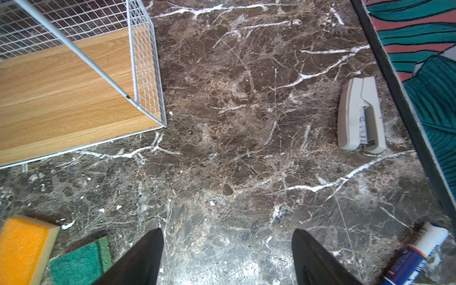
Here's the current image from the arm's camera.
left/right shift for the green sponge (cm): left by 21.1
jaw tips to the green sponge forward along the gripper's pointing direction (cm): 6.5
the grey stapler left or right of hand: right
